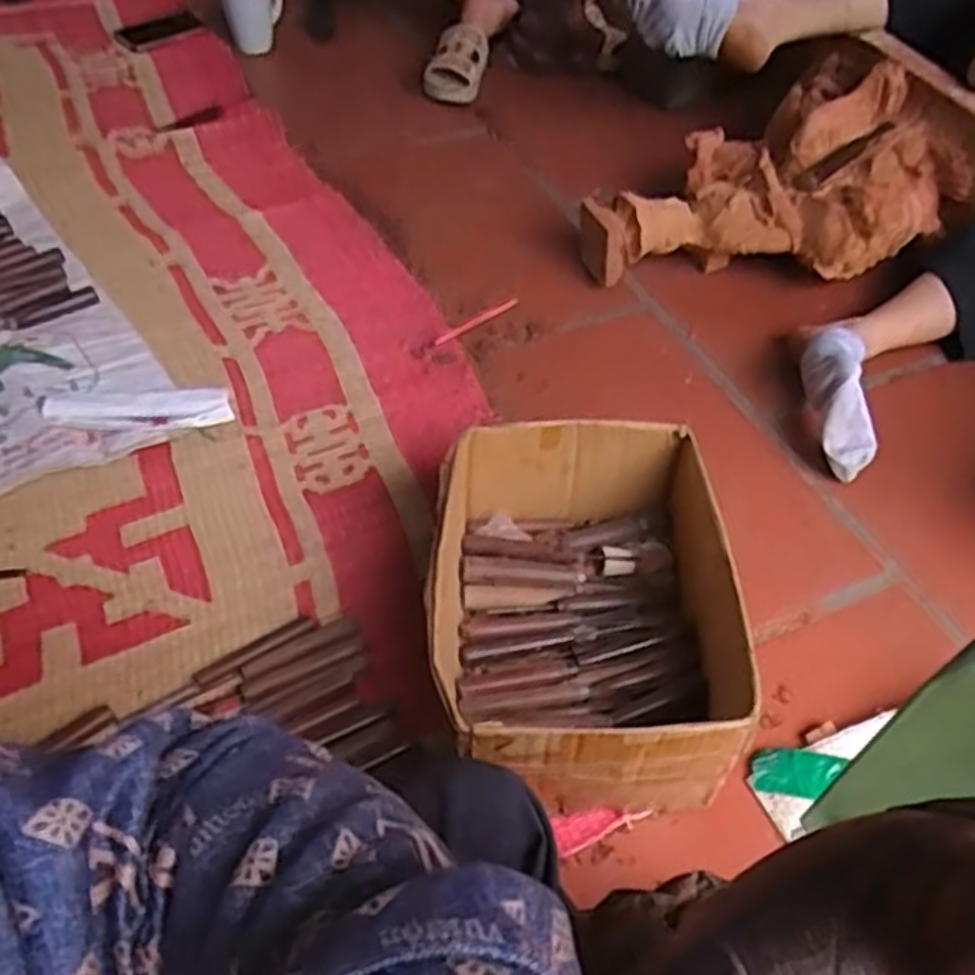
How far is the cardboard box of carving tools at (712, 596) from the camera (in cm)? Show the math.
Endpoints: (591, 421), (591, 809)
True span ≈ 35.6 cm
Span in the image = 809 - 421 = 388 px
Focal length ≈ 910 px
Depth = focal length * true span / span in the image = 910 * 35.6 / 388 = 83.5 cm
